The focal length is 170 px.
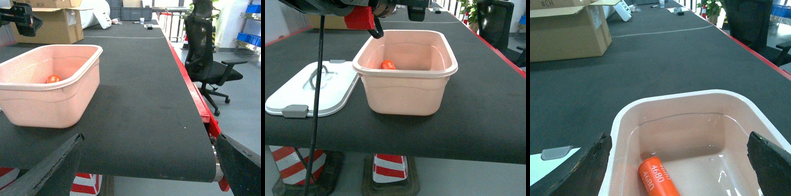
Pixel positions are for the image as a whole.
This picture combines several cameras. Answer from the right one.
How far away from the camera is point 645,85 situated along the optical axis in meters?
0.641

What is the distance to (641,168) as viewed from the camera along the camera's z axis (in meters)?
0.306

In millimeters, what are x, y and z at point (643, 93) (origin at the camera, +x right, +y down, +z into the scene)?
(-75, -30, 597)

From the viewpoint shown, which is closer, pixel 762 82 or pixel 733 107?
pixel 733 107

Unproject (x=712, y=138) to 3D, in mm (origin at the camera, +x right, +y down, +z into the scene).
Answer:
(103, 78, 351)

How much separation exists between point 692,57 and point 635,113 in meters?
0.598

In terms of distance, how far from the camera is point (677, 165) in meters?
0.345

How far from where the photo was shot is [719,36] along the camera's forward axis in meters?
1.023

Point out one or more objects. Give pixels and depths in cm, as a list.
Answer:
- capacitor [658, 178]: 28.3 cm

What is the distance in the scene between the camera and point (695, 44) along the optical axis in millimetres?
954

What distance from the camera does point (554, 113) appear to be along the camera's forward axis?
0.538 metres

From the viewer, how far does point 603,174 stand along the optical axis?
0.302 feet

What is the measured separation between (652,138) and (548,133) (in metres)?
0.335

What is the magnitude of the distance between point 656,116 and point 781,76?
1.856 feet

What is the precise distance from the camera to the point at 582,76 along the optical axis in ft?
2.403

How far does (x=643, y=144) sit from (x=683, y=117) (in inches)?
3.88

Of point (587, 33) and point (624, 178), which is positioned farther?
point (587, 33)

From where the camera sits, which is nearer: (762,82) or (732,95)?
(732,95)
